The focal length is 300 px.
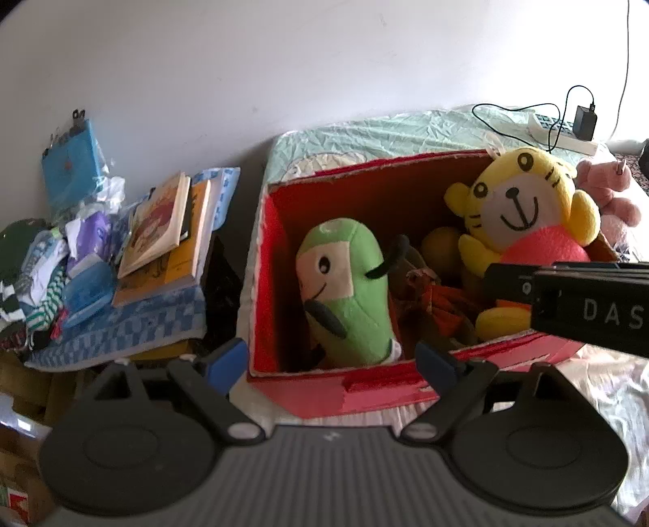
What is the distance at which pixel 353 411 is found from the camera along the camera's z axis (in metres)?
0.246

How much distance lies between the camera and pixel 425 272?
0.280 meters

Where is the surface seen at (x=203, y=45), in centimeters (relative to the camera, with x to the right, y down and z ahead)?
(-25.8, -44.3, 43.1)

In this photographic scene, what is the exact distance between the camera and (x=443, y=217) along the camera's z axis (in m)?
0.312

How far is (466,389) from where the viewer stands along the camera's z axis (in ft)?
0.246

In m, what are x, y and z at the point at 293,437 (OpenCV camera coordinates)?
(-0.009, 0.036, 0.057)

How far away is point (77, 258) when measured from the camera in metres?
0.453

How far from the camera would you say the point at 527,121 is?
0.520 meters

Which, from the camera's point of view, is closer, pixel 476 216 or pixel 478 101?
pixel 476 216

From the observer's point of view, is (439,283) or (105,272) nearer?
(439,283)

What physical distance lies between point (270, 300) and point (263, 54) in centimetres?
51.7

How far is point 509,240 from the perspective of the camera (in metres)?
0.220

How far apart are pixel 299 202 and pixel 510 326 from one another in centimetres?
22.1

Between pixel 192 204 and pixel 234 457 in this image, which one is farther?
pixel 192 204

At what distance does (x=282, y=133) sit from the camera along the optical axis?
0.618 metres

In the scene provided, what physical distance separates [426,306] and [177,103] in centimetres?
63.4

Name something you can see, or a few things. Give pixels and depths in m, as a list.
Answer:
- pale green sheet (385, 134): 0.541 m
- red cardboard box (325, 389): 0.180 m
- green plush toy (345, 288): 0.213 m
- yellow tiger plush (523, 211): 0.207 m
- blue checked cloth (122, 324): 0.384 m

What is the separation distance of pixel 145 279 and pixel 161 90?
0.411 m
